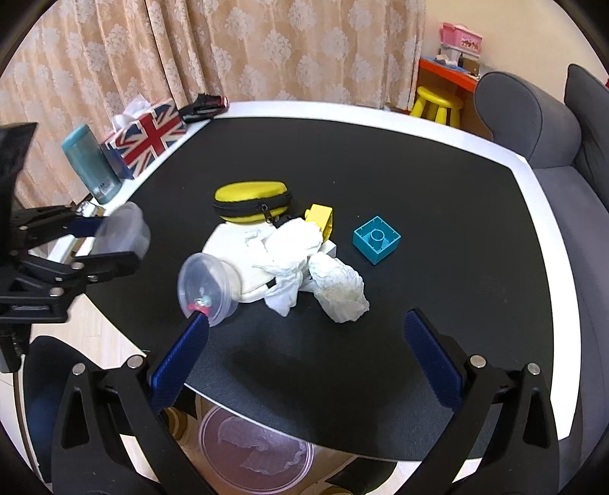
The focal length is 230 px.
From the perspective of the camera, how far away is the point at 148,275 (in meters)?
0.223

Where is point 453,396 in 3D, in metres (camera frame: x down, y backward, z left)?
(0.053, -0.058, -0.053)

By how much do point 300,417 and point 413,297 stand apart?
0.138 m

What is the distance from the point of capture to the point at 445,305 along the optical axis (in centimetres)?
18.0

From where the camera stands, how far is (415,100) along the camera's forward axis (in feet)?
3.567

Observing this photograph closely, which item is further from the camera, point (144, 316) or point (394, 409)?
point (144, 316)

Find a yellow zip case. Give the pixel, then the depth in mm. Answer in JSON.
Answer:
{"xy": [251, 200], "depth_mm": 199}

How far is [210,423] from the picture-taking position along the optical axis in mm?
327

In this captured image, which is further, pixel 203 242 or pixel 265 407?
pixel 203 242

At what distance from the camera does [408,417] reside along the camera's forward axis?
0.130 m

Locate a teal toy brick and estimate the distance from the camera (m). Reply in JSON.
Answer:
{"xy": [377, 238], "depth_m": 0.212}

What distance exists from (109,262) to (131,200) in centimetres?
27.3

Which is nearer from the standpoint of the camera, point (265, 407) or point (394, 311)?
point (265, 407)

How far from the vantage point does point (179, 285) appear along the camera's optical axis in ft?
0.597

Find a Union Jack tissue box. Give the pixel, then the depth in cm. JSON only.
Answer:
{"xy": [147, 135], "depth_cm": 33.9}

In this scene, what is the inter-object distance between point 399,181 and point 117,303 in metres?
0.382

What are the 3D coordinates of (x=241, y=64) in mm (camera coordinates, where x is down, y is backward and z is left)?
(-831, -804, 291)

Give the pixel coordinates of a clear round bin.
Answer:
[255, 449]

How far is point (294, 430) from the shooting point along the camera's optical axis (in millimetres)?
135

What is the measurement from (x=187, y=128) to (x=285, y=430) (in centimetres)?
57.7

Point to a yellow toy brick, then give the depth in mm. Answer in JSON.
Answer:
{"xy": [322, 217], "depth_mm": 208}

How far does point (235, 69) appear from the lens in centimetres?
79.8

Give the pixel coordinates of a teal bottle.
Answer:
(90,164)
